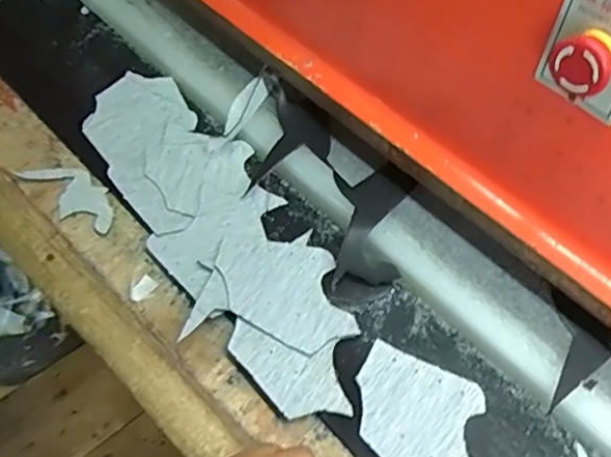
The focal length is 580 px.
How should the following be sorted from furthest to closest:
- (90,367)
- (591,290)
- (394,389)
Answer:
(90,367)
(394,389)
(591,290)

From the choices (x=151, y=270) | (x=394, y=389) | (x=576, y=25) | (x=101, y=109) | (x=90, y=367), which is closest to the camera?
(x=576, y=25)

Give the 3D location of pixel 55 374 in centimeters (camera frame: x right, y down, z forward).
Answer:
(-54.2, 32.2, 136.1)

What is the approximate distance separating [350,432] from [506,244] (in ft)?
0.649

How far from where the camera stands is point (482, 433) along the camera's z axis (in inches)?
18.04

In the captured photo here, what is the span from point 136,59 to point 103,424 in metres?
0.905

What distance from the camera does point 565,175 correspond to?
1.346 feet

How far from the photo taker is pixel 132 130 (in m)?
0.621

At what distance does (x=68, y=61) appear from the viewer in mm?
700

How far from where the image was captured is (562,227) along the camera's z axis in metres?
0.442

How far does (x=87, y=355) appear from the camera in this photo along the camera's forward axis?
4.527 feet

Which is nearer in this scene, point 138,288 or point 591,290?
point 591,290

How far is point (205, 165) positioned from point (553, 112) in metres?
0.348

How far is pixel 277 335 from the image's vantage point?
0.491 m

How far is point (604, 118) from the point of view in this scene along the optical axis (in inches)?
13.87

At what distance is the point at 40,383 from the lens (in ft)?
4.412

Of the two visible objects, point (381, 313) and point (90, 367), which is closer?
point (381, 313)

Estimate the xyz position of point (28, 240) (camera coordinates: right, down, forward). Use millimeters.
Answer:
(-219, 10, 499)

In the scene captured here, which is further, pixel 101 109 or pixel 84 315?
pixel 101 109

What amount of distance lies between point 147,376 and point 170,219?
6.47 inches

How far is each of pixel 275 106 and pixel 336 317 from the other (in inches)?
9.43

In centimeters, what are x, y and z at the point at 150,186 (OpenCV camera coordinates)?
(-14.6, -4.1, 58.1)

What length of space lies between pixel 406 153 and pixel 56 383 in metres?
1.123
